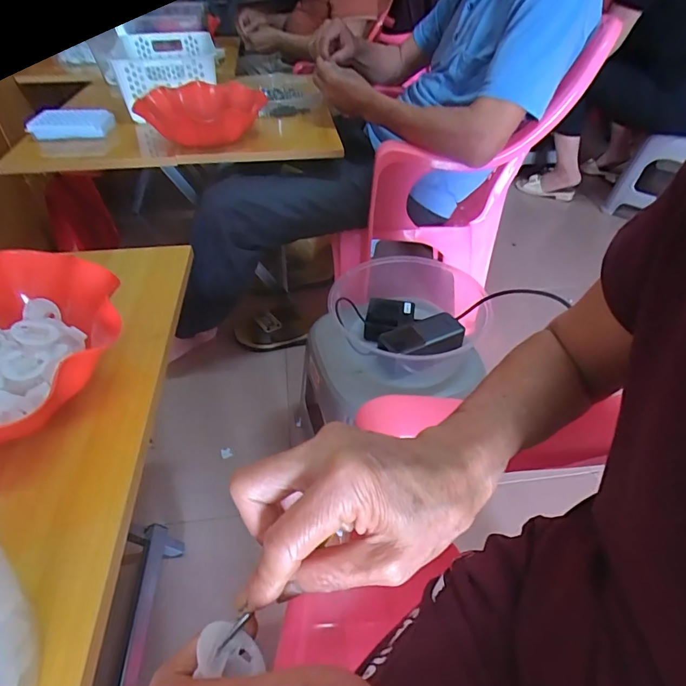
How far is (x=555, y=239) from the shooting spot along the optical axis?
65.62 inches

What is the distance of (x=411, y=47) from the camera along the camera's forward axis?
1.050 meters

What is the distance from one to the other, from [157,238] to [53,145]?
902 millimetres

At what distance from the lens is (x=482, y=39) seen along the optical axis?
2.613 feet

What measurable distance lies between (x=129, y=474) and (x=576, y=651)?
33.6 centimetres

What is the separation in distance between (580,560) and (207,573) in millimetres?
652

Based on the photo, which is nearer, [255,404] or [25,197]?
[255,404]

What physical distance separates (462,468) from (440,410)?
0.530 ft

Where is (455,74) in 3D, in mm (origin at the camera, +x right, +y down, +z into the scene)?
(217, -519, 832)

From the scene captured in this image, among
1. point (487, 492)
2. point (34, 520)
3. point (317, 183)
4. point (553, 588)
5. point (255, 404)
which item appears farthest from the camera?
point (255, 404)

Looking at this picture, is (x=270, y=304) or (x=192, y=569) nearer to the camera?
(x=192, y=569)

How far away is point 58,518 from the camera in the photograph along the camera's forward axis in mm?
318

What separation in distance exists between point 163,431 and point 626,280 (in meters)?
0.893

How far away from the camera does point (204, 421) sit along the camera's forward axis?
3.041 feet

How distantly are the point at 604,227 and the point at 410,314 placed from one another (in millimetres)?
1446

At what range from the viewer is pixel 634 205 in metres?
1.621

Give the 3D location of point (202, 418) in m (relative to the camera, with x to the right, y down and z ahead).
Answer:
(-0.305, 0.164, 0.931)

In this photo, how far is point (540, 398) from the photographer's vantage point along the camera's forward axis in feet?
0.974

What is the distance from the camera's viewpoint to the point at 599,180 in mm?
1788

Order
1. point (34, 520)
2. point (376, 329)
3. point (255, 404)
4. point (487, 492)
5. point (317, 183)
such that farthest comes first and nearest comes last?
point (255, 404) → point (317, 183) → point (376, 329) → point (34, 520) → point (487, 492)

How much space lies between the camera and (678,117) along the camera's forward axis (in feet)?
4.839

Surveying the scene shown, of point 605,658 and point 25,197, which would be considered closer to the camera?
point 605,658

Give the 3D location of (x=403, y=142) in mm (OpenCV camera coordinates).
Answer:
(107, -355, 761)
